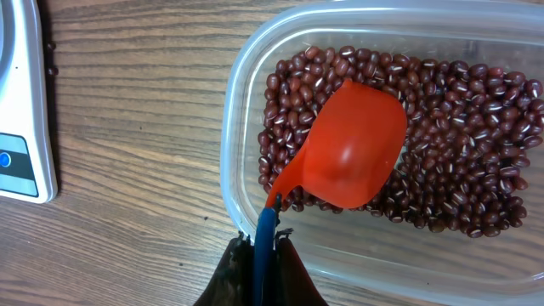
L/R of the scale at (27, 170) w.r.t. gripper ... left
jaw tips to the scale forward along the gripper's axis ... 128 millimeters
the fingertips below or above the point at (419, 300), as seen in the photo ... above
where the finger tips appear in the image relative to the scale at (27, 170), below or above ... below
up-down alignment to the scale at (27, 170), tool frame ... down by 38 millimeters
